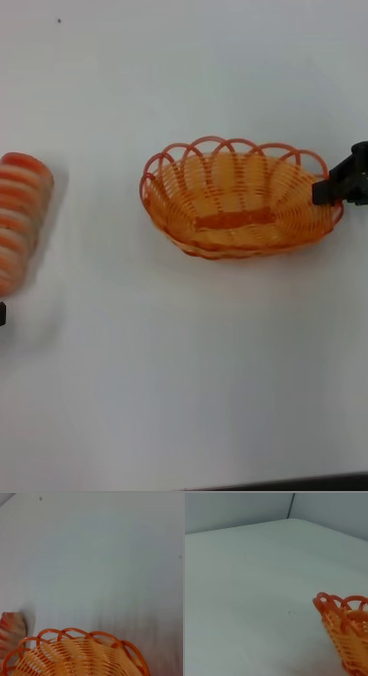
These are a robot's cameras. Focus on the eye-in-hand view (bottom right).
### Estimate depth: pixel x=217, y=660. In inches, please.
About 15.9 in.

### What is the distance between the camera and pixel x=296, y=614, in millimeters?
About 529 mm.

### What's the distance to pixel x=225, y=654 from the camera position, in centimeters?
About 41.5 cm.

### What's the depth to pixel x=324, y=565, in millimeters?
About 722 mm.

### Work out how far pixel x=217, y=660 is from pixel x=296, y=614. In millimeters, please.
About 145 mm.

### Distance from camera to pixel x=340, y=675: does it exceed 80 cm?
No.

